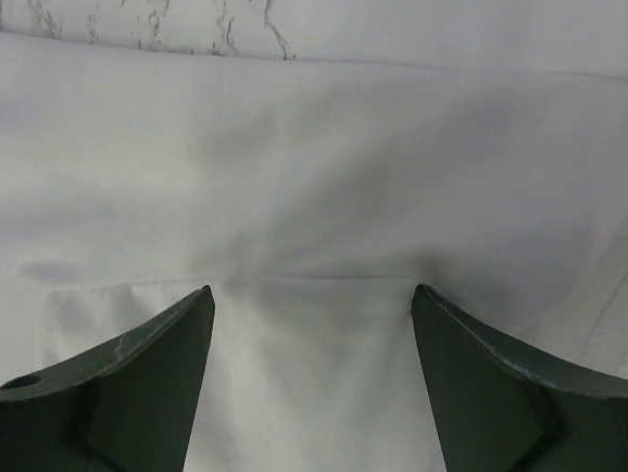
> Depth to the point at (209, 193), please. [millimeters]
It's roughly 165 millimeters from the lens.
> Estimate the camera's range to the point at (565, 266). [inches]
5.5 inches, roughly.
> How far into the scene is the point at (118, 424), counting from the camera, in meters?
Approximately 0.080 meters.
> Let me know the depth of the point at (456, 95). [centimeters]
It's about 14.0 centimeters away.
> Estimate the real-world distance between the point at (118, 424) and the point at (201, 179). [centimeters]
Around 10.3 centimeters, point to point.
